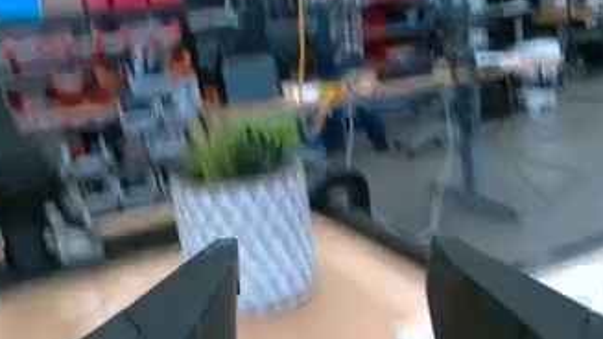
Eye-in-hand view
Tell me whether the green plant sits left of the fingers. Yes or no?
Yes.
In the direction the gripper is pointing, how far off is the green plant in cm?
41.8
